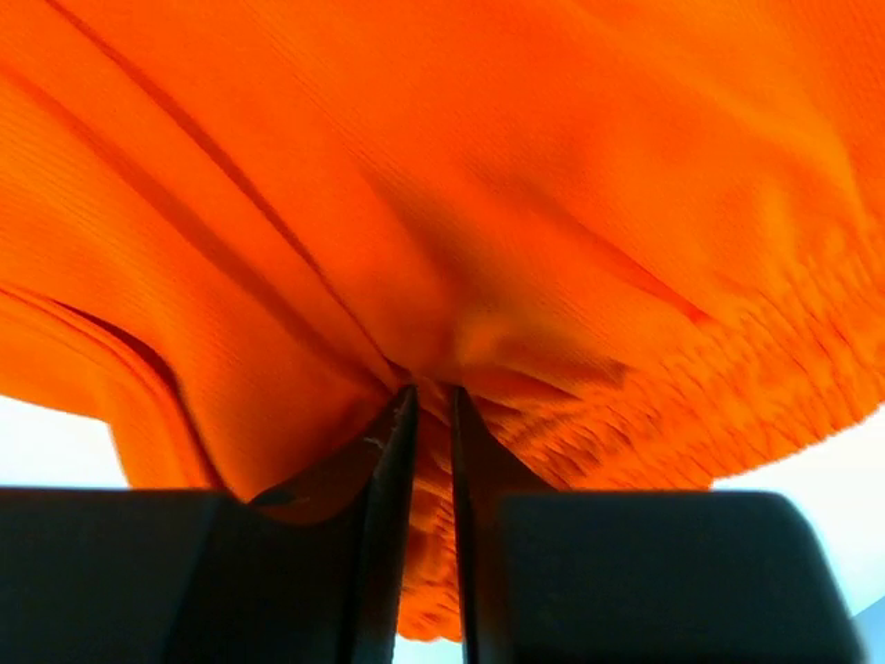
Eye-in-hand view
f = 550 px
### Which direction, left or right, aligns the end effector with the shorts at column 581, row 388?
That's right.

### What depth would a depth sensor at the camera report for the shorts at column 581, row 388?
14.1 cm, roughly.

